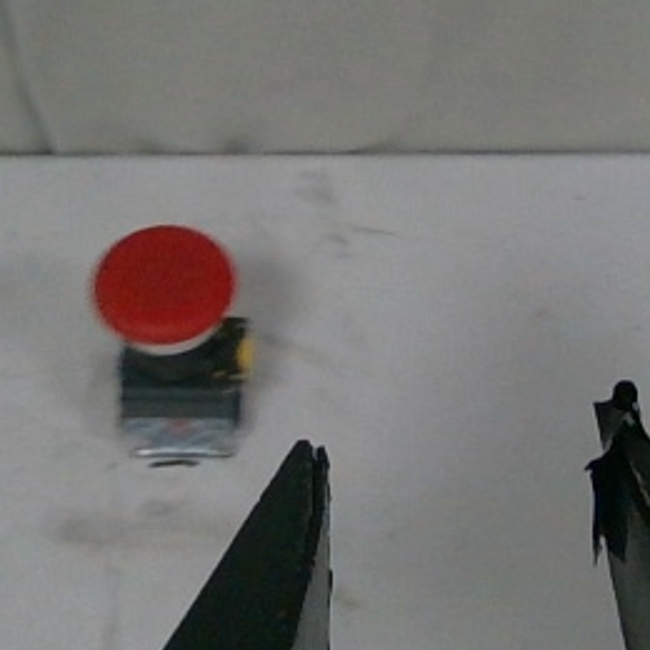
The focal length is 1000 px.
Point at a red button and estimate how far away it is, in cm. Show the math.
Pixel: (166, 283)
Edge pixels: (93, 286), (233, 286)
Size in pixels = 233 - 93 = 140 px
Real size: about 3.6 cm
Depth = focal length * real size / size in pixels = 1000 * 3.6 / 140 = 25.7 cm
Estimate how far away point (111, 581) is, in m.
0.285
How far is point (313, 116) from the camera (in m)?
0.364
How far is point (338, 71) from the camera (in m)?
0.343
